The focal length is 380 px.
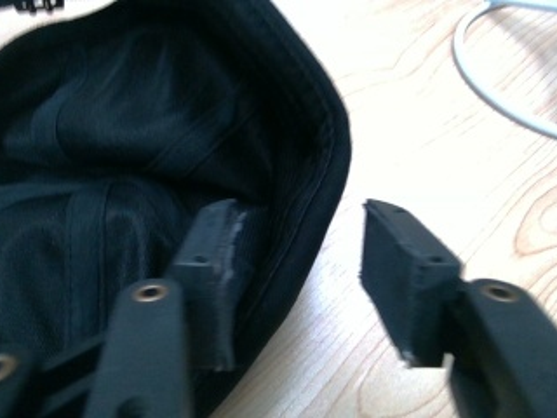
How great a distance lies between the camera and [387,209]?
95 mm

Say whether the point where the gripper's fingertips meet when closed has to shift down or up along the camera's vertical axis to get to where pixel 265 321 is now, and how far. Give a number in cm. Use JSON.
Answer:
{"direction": "down", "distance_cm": 2.3}

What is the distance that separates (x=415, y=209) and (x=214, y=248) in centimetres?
12.9

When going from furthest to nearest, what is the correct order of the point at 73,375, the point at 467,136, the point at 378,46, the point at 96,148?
the point at 378,46
the point at 467,136
the point at 96,148
the point at 73,375

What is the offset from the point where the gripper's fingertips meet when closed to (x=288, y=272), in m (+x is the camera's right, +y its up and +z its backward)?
(-0.001, -0.013, -0.009)

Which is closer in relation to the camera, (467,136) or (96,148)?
(96,148)

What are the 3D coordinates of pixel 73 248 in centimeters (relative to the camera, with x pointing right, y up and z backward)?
(-7.9, -1.5, -14.1)

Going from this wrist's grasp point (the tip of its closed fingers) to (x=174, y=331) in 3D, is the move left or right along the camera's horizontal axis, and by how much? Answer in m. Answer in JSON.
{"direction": "left", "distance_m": 0.020}

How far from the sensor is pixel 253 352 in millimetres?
101

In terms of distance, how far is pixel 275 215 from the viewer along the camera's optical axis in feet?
0.521

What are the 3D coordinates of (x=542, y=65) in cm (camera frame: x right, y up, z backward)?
(16.1, 8.8, -23.7)

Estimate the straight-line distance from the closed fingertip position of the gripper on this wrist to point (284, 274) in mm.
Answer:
17

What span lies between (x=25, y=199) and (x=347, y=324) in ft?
0.464

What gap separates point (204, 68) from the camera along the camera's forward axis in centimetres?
16.0

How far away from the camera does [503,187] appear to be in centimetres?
18.9

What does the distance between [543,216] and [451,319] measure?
0.470 feet

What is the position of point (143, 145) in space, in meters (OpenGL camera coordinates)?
(-0.057, 0.027, -0.157)

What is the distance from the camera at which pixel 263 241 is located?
159mm

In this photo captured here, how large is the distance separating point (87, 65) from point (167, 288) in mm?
141

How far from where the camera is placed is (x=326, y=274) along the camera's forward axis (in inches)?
6.44

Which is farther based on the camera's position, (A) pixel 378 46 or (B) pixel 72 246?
(A) pixel 378 46

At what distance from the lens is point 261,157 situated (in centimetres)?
16.5

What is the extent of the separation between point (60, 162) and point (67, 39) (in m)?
0.055

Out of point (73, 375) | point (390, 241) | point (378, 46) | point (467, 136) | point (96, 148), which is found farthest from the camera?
point (378, 46)

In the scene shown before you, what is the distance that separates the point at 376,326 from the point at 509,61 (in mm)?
192

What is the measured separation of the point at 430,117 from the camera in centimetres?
21.2
